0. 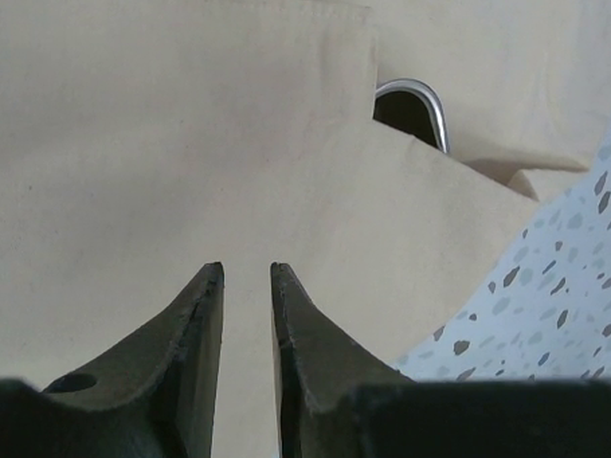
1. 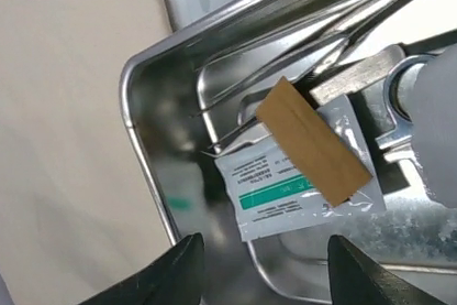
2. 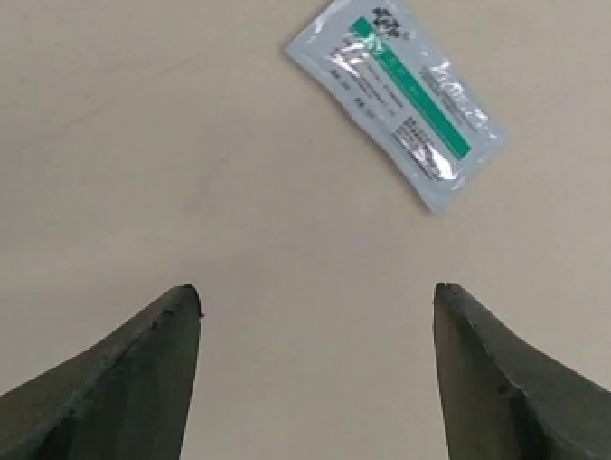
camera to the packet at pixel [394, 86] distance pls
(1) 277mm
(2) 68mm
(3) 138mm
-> 1
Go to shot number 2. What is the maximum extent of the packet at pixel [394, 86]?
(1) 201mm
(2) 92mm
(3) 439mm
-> 2
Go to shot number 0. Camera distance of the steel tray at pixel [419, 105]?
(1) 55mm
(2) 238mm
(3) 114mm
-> 2
